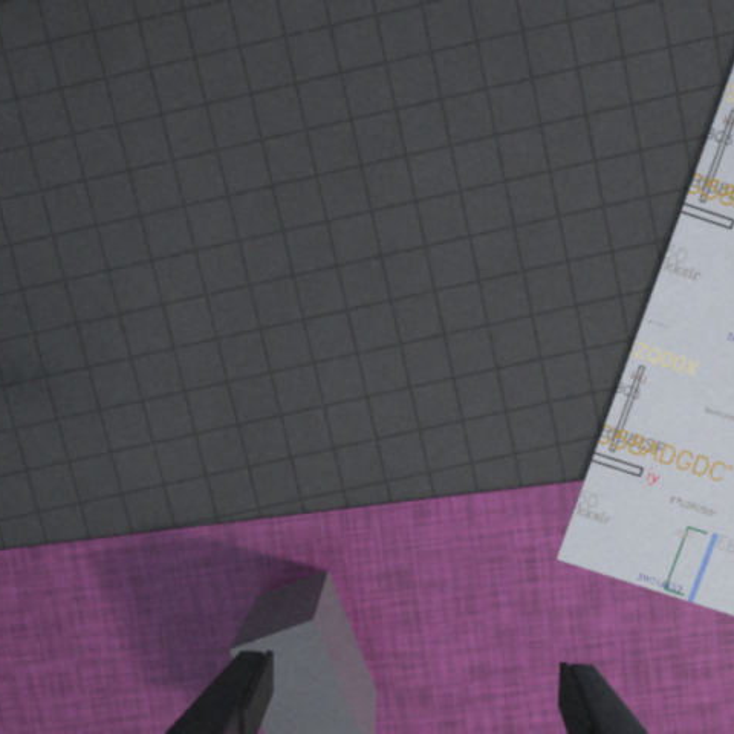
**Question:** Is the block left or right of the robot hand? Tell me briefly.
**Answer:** Left, I think.

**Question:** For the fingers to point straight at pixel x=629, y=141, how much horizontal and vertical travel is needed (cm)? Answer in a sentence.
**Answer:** The offset is 7.9cm right and 14.8cm up.

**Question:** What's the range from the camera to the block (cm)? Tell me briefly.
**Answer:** 23.8cm.

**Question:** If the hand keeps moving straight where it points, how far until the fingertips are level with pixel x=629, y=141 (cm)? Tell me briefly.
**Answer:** Roughly 11.6cm ahead of the tips.

